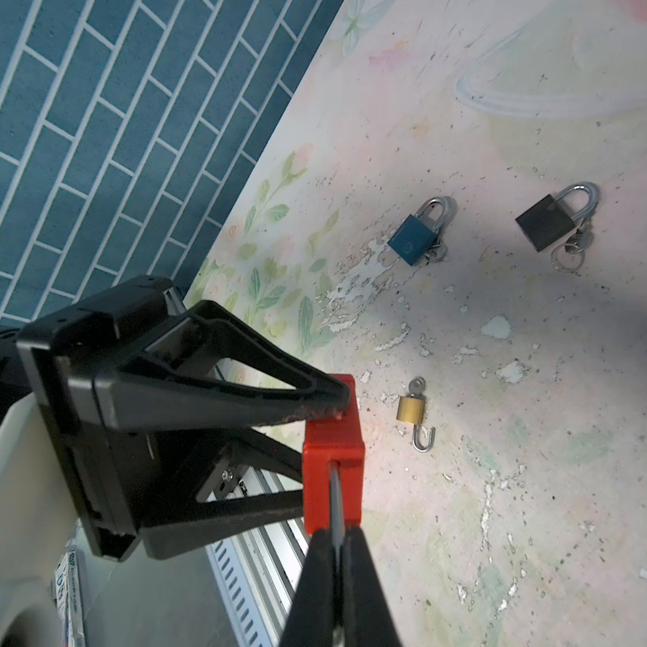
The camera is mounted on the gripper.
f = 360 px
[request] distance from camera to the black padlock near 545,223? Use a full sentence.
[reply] Seen from the camera, the black padlock near 545,223 lies at a depth of 27cm.
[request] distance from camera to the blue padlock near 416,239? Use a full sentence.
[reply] Seen from the camera, the blue padlock near 416,239 lies at a depth of 34cm.
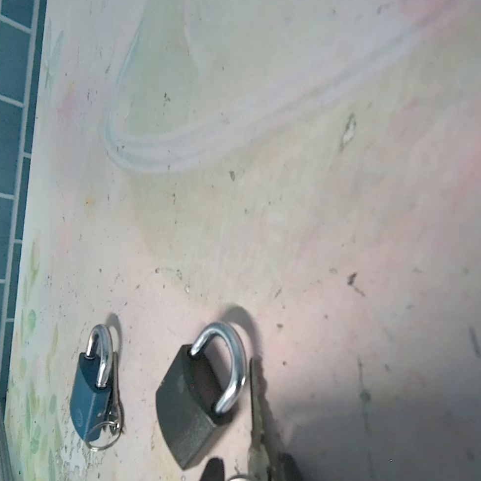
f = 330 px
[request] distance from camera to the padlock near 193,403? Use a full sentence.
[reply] Seen from the camera, the padlock near 193,403 lies at a depth of 11cm.
